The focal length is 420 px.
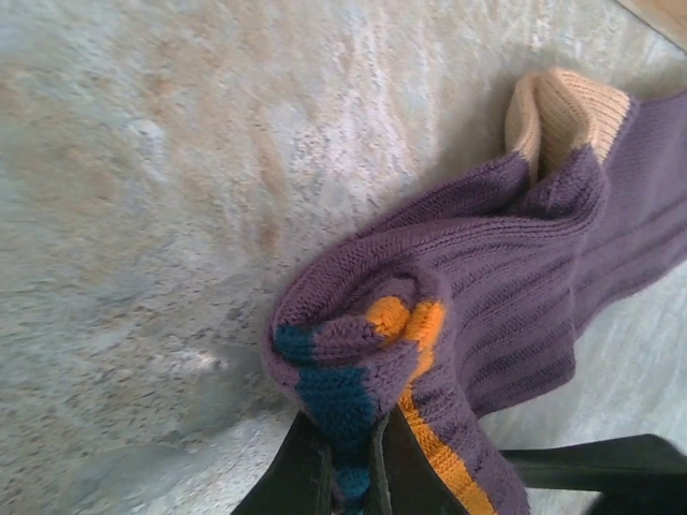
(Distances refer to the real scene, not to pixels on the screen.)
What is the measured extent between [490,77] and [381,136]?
0.041 metres

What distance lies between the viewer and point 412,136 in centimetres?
10.5

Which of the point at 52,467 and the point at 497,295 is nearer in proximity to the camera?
the point at 52,467

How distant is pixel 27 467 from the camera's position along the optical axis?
0.240 ft

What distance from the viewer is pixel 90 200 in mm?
69

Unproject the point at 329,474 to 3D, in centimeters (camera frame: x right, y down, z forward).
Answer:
(-0.2, 3.4, 6.6)

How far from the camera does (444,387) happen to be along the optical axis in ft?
0.324

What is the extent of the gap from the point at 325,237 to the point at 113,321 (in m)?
0.046

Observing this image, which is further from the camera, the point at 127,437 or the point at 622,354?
the point at 622,354

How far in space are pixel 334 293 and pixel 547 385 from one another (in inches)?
3.62

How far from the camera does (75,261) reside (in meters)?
0.070

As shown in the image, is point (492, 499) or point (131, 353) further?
point (492, 499)

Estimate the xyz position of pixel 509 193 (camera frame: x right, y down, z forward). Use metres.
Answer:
(0.046, -0.018, 0.115)

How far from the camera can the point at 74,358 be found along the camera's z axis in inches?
2.89

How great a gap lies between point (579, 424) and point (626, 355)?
50mm

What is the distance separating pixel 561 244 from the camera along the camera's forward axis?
0.114 m

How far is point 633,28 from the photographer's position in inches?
5.99
